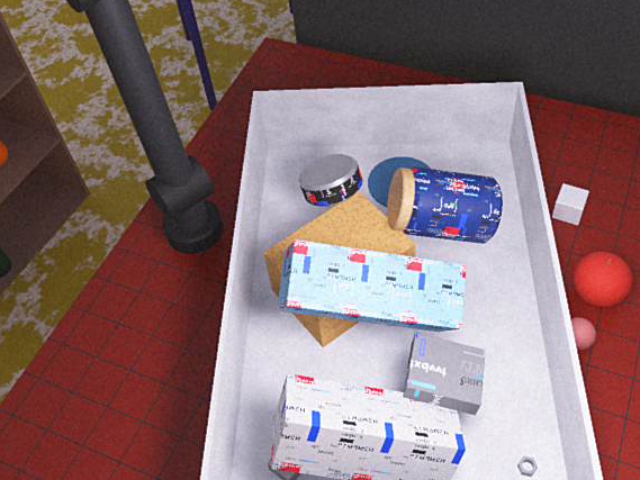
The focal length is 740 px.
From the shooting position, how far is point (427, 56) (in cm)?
143.9

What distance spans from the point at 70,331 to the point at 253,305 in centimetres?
25.5

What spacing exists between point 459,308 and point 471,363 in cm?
6.4

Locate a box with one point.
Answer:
[371, 287]

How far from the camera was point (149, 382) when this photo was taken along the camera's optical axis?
97.4 cm

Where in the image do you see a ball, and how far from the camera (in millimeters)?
(583,333), 924 millimeters

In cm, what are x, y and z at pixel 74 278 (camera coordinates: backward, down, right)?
(-199.8, 10.2, -65.6)

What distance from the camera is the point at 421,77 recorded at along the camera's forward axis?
1284 mm

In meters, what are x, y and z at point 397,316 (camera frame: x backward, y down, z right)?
(-0.848, 0.087, 0.088)

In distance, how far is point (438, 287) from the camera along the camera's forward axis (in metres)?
0.864

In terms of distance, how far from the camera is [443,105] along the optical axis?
1.117m

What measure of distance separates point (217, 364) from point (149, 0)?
2.213 metres

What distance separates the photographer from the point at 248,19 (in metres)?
2.617

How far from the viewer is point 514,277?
3.353 feet

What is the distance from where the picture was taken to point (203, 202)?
1062mm
